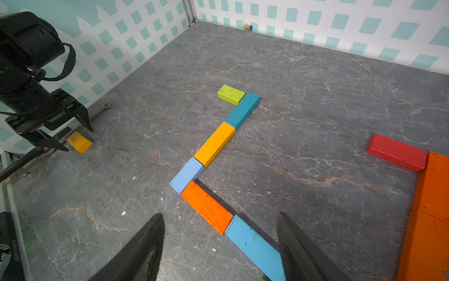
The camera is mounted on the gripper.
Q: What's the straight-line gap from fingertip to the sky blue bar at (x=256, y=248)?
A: 5.9in
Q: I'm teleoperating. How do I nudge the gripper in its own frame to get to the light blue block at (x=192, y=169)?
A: 2.1in left; 3.4in down; 6.5in forward
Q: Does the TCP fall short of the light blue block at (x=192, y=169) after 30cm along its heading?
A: Nope
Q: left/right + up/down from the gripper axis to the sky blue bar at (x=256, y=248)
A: 1.8in right; 5.0in down
